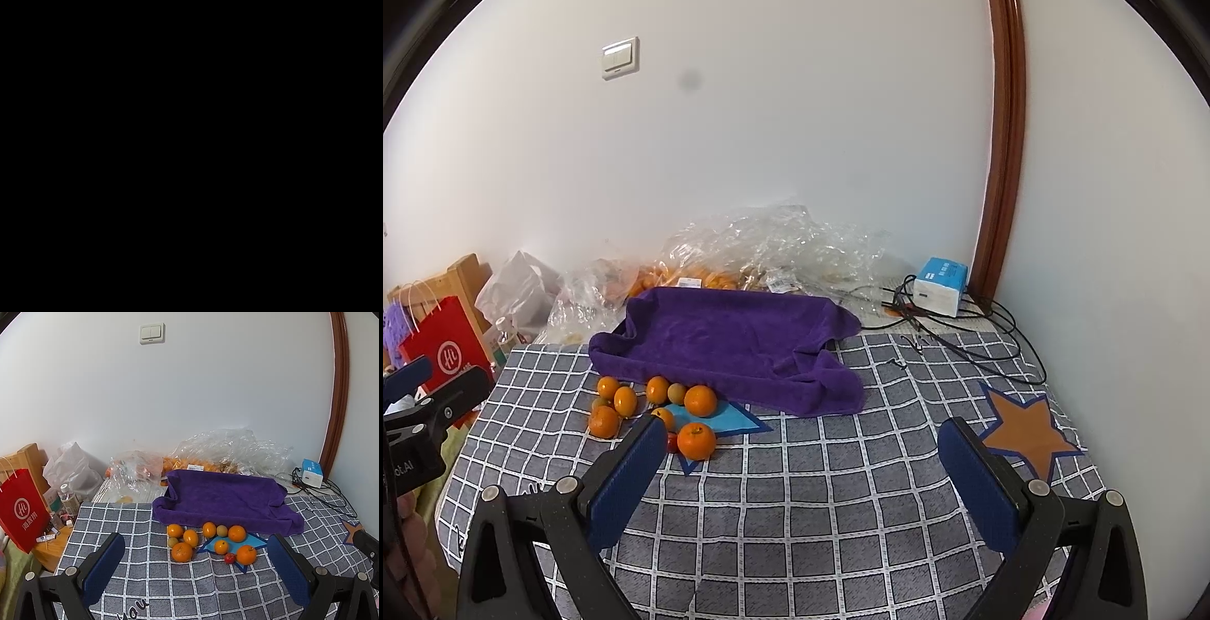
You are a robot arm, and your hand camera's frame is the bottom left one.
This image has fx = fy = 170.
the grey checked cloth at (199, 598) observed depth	8.8 inches
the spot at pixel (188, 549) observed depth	11.9 inches
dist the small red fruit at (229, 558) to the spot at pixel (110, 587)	9.4 inches
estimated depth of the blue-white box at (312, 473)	21.1 inches
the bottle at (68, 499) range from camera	18.3 inches
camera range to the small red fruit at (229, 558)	11.5 inches
